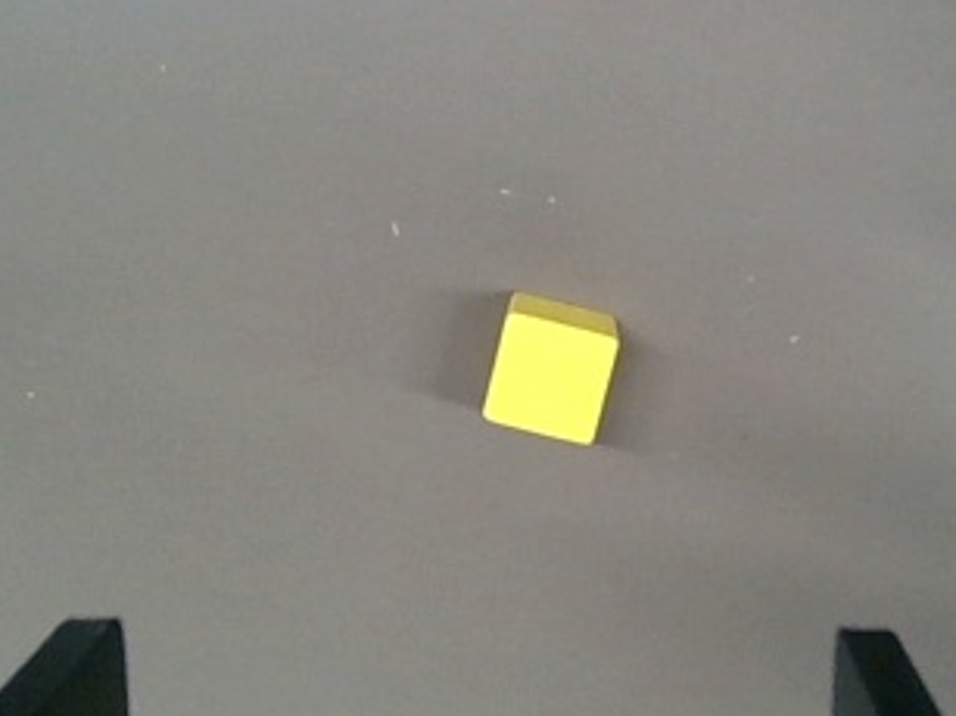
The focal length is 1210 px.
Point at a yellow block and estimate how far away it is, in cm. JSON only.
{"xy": [555, 372], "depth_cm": 52.7}
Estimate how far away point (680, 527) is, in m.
0.578
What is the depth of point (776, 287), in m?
0.561
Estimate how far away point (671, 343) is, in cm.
56.6
